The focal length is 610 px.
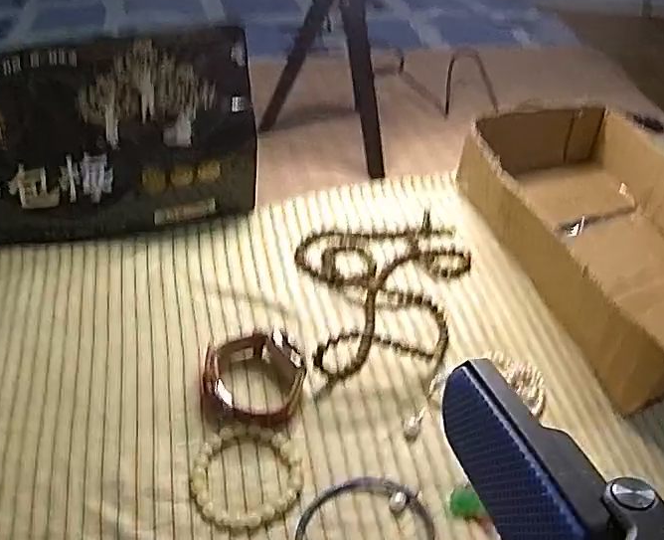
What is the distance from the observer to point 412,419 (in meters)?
0.35

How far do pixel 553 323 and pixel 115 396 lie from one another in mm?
288

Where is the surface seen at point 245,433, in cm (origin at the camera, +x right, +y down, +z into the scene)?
(-4.5, 9.0, 32.7)

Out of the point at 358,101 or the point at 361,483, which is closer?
the point at 361,483

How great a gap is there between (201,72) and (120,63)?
57 millimetres

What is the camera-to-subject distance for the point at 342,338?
15.08 inches

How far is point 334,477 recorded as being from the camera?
31.6 centimetres

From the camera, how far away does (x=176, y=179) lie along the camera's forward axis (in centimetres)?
41.9

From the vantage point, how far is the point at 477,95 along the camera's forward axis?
0.65 meters

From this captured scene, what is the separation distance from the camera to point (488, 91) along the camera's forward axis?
0.66 meters

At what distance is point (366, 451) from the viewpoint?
0.33m

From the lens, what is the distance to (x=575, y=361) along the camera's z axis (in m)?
0.38

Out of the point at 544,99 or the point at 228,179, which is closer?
the point at 228,179

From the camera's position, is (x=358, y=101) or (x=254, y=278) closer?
(x=254, y=278)

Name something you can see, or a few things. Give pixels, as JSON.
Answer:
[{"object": "cream bead bracelet", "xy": [246, 477]}]

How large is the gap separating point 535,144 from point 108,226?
36.6cm

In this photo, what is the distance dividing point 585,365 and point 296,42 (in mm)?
352

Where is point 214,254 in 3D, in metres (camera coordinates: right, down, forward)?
(-0.084, -0.011, 0.433)
